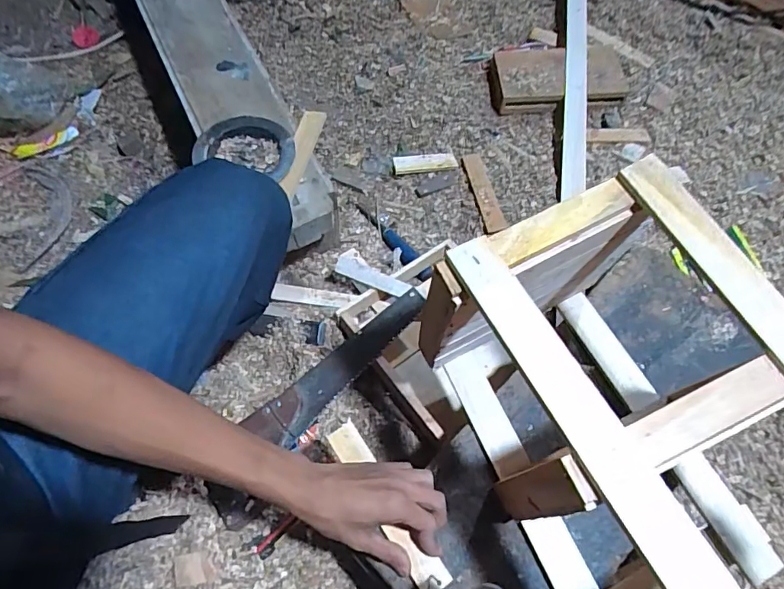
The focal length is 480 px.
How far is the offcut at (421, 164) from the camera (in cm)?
82.7
